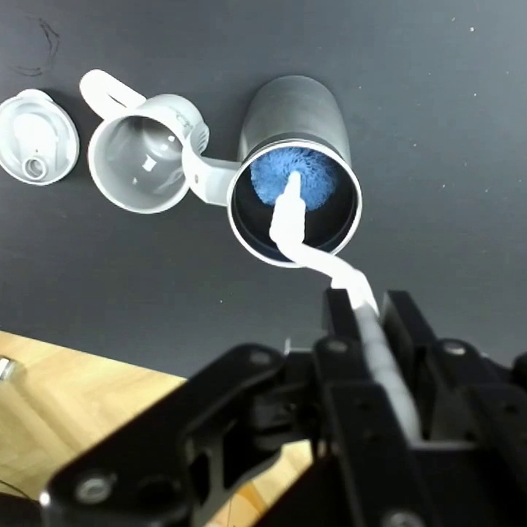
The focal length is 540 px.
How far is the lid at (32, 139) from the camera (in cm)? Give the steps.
Actual size: about 8.7 cm
Opposite edges: (4, 168), (62, 110)
Apparent size = sqrt((62 - 4)^2 + (168 - 110)^2) = 82 px
Distance = focal length * actual size / apparent size = 540 * 8.7 / 82 = 57.3 cm
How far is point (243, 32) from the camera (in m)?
0.502
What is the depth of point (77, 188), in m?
0.577
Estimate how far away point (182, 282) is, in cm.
62.7
